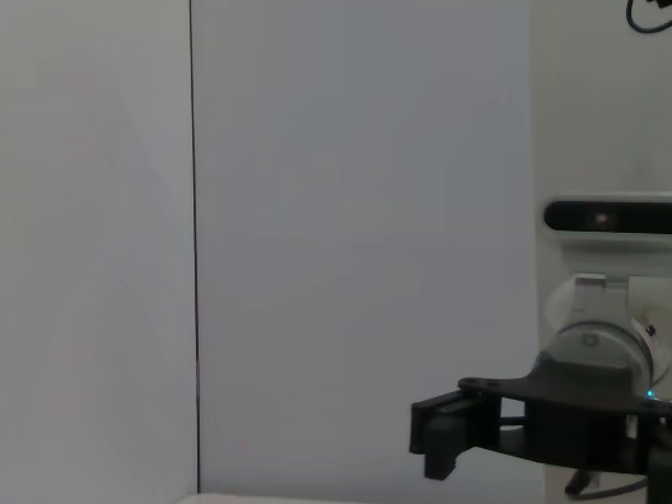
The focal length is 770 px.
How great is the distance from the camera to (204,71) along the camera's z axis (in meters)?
0.88

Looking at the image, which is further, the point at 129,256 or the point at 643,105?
the point at 643,105

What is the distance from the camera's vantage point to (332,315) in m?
0.85

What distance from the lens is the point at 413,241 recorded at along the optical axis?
2.716ft

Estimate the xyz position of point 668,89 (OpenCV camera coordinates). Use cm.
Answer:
(60.3, -29.5, 141.7)

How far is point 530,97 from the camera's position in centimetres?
80.1

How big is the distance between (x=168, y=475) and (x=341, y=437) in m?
0.19

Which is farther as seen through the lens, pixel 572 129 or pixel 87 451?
pixel 572 129

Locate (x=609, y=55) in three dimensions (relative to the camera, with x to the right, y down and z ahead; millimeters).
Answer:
(502, -363, 1436)

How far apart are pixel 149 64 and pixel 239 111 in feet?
0.38

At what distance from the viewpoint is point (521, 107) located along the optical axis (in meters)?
0.80

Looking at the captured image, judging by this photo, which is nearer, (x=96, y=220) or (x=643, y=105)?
(x=96, y=220)

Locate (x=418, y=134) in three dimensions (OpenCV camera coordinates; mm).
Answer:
(87, -126, 823)

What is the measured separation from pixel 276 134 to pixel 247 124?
3.7cm

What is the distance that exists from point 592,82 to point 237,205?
85.8cm

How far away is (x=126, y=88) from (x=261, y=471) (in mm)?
442

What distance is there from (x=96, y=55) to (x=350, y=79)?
0.27 metres

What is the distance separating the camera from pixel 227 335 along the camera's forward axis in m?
0.88

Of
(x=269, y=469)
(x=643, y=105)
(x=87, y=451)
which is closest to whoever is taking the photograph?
(x=87, y=451)

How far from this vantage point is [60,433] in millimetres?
664

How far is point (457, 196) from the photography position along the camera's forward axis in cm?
81.6

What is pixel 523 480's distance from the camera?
0.81 meters

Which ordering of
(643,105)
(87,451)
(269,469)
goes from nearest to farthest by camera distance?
(87,451)
(269,469)
(643,105)
